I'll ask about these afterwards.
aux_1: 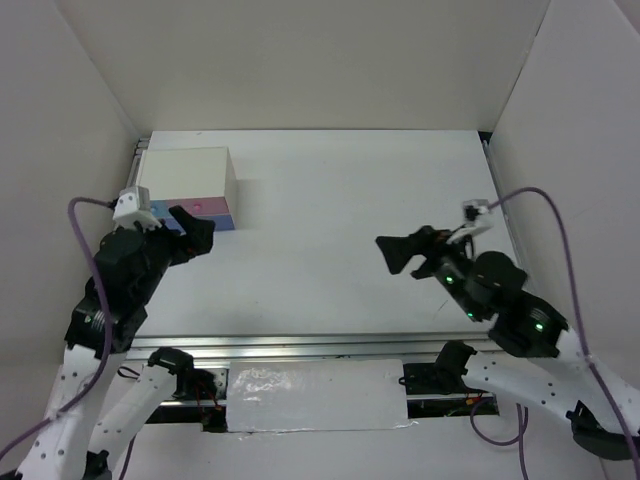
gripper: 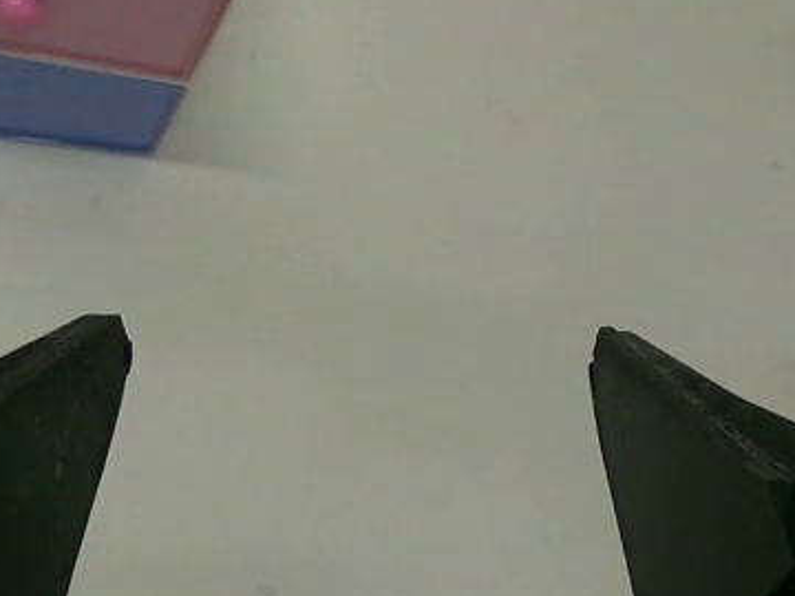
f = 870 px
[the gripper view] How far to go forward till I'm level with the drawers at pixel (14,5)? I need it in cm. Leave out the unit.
18.1

